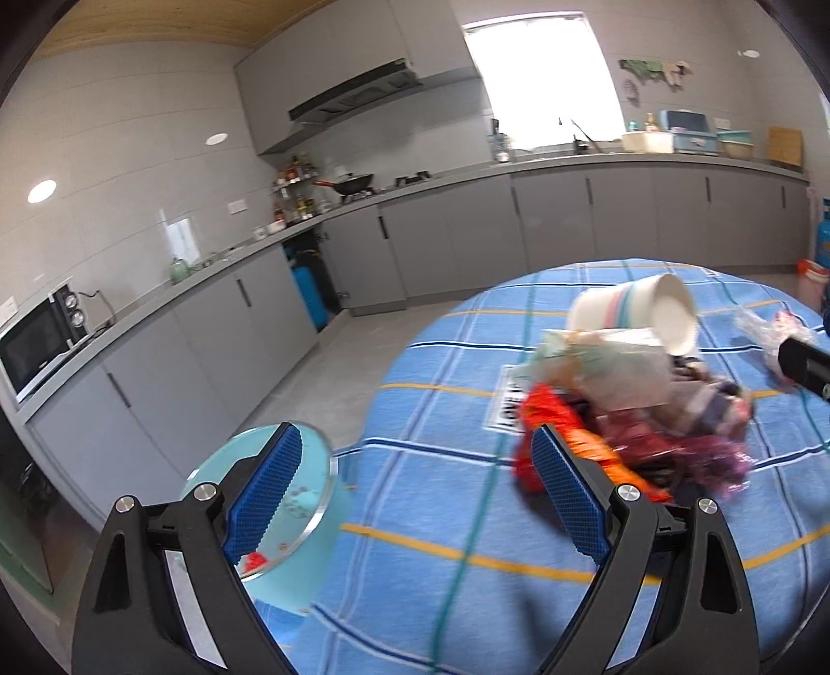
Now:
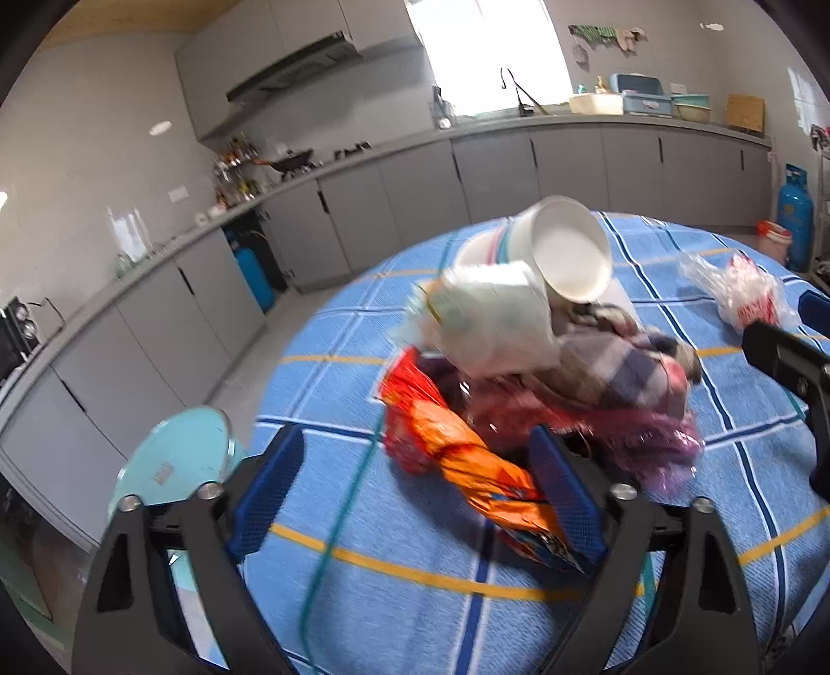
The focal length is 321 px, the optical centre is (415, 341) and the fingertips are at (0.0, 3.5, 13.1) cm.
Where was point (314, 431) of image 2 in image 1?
[435, 454]
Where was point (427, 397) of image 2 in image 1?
[577, 424]
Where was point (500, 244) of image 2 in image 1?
[621, 307]
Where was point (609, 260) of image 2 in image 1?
[695, 322]
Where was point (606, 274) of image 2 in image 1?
[693, 334]
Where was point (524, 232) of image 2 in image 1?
[644, 301]
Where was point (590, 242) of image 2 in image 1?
[684, 308]
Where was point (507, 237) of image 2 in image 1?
[627, 303]
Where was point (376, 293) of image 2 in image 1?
[472, 329]
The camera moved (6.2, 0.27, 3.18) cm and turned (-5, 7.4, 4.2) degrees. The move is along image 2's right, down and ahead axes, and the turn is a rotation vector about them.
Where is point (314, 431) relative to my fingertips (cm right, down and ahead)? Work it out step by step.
In image 1: (435, 454)
Lens distortion: too large to triangulate
Depth by eye ≈ 21.3 cm
Right of the camera ≈ -7.2 cm
Down from the camera ≈ 6.4 cm
From the fingertips = (right, down, depth) − fingertips = (-7.2, 6.4, 21.3) − (0.0, 3.5, 13.1) = (-7.2, 2.9, 8.2) cm
Would closing now pinch that exact spot? no
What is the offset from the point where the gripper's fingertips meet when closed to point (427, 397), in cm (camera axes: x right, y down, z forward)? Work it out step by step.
In image 1: (577, 424)
Lens distortion: too large to triangulate
Depth by eye ≈ 13.7 cm
Right of the camera = (x − centre x) × depth ÷ focal length = (427 − 415) × 13.7 ÷ 321 = 0.5 cm
Down from the camera = (y − centre y) × depth ÷ focal length = (397 − 341) × 13.7 ÷ 321 = 2.4 cm
From the fingertips = (right, down, depth) − fingertips = (0.5, 2.4, 13.7) − (0.0, 3.5, 13.1) = (0.5, -1.1, 0.6) cm
Would closing now pinch that exact spot? maybe
